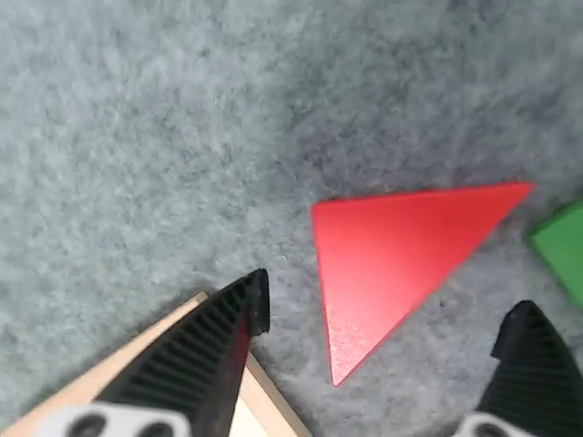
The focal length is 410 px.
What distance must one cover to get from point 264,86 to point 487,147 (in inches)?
3.03

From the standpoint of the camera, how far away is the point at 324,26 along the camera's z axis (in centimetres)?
13.8

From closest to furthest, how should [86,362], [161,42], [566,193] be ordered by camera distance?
[566,193] → [161,42] → [86,362]

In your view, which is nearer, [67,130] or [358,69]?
[358,69]

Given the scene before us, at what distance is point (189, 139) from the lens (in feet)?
0.51

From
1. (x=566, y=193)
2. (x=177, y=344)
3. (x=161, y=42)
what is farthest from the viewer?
(x=161, y=42)

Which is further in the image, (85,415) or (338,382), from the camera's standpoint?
(338,382)

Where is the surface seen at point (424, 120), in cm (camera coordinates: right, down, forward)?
(4.5, -3.0, 13.6)

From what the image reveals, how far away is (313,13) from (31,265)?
0.16 meters

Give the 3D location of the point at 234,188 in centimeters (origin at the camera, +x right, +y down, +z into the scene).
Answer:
(-2.0, -1.0, 15.5)

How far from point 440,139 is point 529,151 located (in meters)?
0.03

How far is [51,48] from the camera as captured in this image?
163mm

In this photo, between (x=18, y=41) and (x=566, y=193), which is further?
(x=18, y=41)

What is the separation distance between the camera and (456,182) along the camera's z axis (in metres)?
0.14

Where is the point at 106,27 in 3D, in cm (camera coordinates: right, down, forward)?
(-6.8, -7.0, 15.6)

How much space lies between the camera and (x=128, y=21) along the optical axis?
15.4cm

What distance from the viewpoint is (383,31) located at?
0.13 meters

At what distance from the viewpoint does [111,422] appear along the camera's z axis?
0.233 ft

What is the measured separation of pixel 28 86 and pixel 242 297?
131 millimetres

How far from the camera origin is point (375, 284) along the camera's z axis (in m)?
0.14

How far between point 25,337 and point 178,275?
89 mm

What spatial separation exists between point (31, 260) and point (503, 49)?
0.20 metres

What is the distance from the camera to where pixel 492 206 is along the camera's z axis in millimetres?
128
